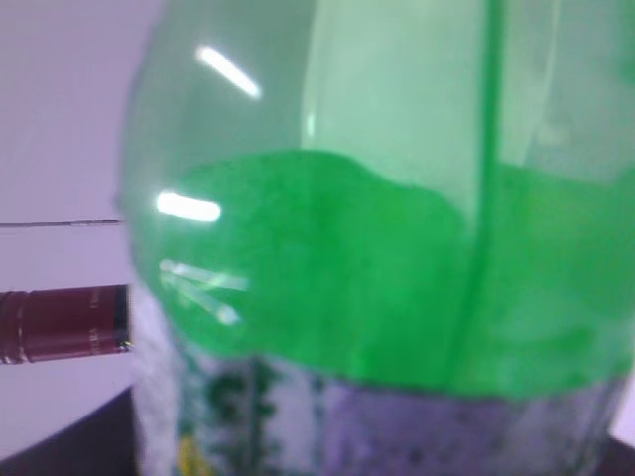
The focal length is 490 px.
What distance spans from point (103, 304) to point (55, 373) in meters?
0.29

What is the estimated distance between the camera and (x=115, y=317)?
0.21m

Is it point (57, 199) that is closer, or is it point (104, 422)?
point (104, 422)

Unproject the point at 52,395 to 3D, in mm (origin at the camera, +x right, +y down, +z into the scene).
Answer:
(-246, 157, 449)

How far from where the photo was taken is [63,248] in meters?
0.41

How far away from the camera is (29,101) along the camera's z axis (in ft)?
1.26

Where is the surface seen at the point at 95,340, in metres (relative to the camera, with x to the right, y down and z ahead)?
(-0.095, 0.049, 0.207)

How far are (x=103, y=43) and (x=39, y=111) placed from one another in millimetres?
74

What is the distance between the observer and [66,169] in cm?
39.9

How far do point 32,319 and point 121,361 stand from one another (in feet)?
0.89

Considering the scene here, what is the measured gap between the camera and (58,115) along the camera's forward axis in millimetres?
389

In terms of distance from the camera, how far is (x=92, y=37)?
1.256 feet

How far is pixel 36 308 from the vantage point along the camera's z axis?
0.661ft

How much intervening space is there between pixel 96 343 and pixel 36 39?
0.933ft

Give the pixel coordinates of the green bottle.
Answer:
[397,228]

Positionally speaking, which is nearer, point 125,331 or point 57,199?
point 125,331

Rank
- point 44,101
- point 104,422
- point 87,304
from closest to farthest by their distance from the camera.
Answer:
point 104,422
point 87,304
point 44,101

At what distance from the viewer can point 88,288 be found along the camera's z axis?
0.704 feet
